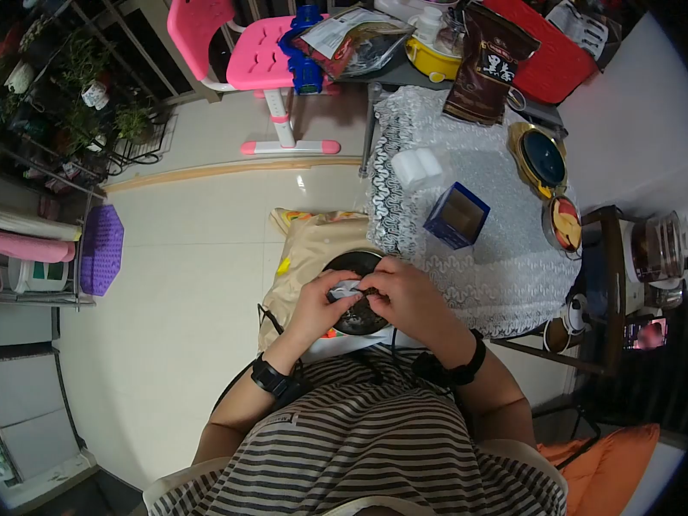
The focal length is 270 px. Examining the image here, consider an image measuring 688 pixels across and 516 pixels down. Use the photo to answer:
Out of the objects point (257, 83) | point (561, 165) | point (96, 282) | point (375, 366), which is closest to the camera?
point (375, 366)

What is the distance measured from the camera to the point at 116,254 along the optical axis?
0.98m

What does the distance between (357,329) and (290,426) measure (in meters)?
0.26

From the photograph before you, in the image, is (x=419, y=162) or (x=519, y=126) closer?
(x=419, y=162)

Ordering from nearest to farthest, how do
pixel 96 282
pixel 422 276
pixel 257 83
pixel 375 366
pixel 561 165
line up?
pixel 422 276 < pixel 375 366 < pixel 561 165 < pixel 257 83 < pixel 96 282

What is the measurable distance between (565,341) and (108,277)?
1.99 metres

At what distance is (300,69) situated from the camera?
53.0 centimetres

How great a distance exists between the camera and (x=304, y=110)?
1.03 metres

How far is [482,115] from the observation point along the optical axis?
458mm

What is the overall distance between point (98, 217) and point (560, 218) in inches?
74.64

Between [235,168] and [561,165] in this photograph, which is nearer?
[561,165]

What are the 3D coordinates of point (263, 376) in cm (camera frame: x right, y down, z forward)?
(-11.2, 16.7, 33.7)

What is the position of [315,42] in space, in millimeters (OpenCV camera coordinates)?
(-63, -552, 509)

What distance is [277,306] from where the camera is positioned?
0.49m

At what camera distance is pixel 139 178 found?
97.4 cm

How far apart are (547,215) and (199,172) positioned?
1215mm

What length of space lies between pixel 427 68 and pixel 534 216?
0.43 meters

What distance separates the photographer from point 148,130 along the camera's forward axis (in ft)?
2.78

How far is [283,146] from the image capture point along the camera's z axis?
0.94 metres

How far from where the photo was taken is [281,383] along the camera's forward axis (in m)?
0.34

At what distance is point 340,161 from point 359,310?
731 millimetres

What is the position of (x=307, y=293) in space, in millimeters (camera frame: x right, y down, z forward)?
(-51, 49, 370)
